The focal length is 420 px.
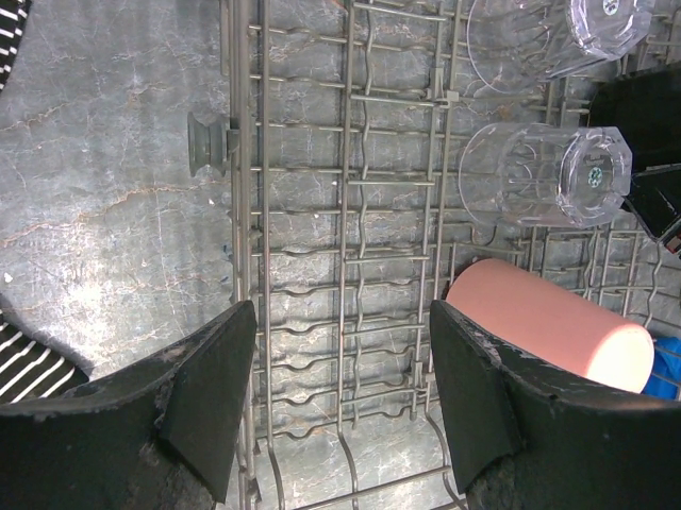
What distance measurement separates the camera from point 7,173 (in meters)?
0.228

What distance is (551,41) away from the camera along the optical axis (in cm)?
26.5

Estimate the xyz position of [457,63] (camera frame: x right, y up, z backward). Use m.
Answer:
(0.084, 0.146, -0.316)

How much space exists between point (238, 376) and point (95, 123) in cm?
19.6

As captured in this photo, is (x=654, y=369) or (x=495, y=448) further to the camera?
(x=654, y=369)

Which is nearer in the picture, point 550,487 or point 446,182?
point 550,487

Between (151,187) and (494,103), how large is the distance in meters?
0.266

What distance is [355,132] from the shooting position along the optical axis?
29.9 centimetres

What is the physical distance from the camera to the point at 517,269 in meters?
0.339

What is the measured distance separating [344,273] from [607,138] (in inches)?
7.80

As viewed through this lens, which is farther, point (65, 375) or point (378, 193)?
point (378, 193)

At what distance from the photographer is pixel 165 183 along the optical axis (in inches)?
10.20

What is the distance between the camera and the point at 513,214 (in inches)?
11.79

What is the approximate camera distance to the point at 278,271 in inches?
11.78

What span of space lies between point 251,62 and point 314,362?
217 millimetres

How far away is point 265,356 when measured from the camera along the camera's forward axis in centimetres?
30.6

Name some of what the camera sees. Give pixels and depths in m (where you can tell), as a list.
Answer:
- tumbler (543,324): 0.271 m
- glass (543,175)

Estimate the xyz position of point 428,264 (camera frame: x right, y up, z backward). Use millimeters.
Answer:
(67, -8, -345)
